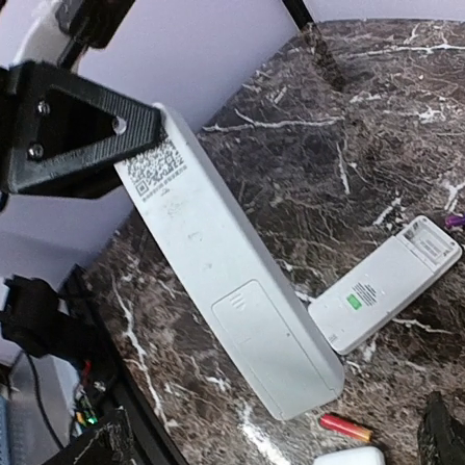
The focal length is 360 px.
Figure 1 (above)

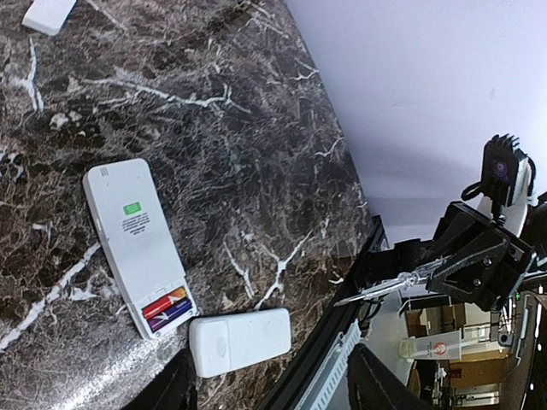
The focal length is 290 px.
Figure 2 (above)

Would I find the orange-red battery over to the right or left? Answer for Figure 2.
Left
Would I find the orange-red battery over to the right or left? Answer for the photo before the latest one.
Right
